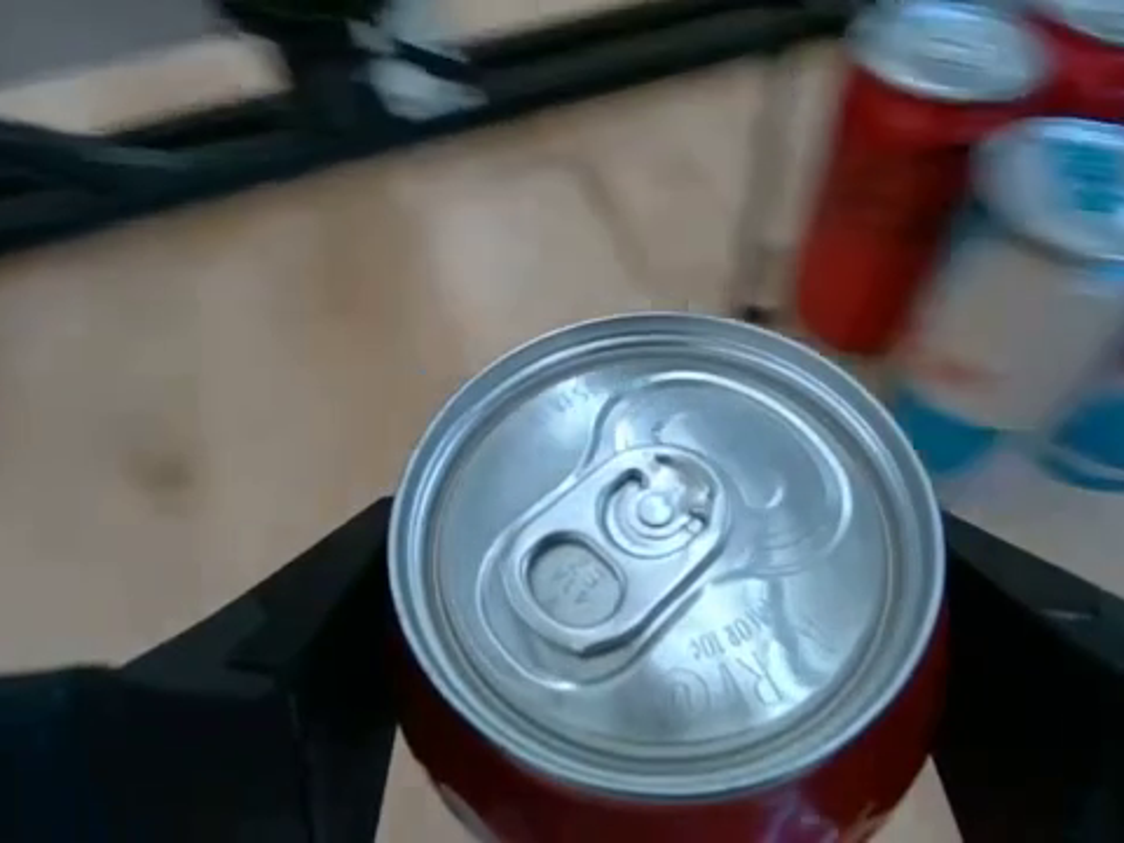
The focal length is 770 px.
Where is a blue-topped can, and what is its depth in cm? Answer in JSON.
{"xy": [1094, 218], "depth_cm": 18.0}
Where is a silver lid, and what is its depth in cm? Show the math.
Location: (947, 50)
Edges: (850, 41), (1048, 61)
Apparent size = sqrt((1048 - 850)**2 + (61 - 41)**2) = 199 px
Actual size ~ 6.1 cm
Depth = focal length * actual size / apparent size = 770 * 6.1 / 199 = 23.6 cm
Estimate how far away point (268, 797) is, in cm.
6.4
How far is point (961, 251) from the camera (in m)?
0.21
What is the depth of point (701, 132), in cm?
49.6
